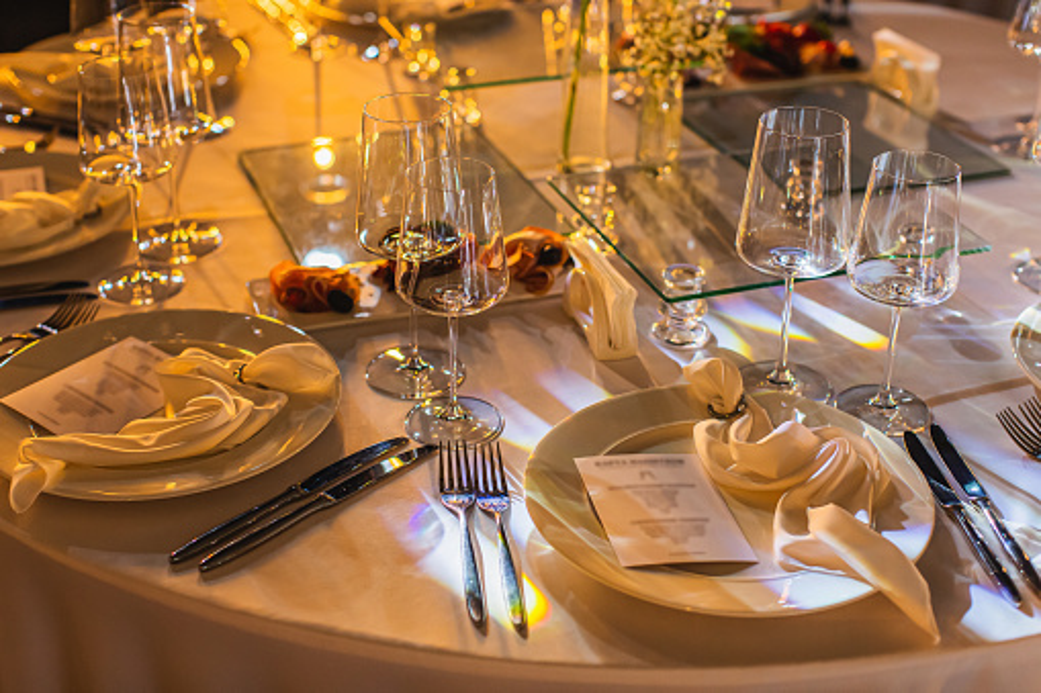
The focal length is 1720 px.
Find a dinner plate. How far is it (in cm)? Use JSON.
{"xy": [755, 524], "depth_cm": 116.7}
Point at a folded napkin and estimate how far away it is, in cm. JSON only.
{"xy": [187, 413], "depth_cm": 121.6}
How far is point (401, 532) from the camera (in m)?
1.174
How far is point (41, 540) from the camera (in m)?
1.156
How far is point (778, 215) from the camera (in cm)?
128.2
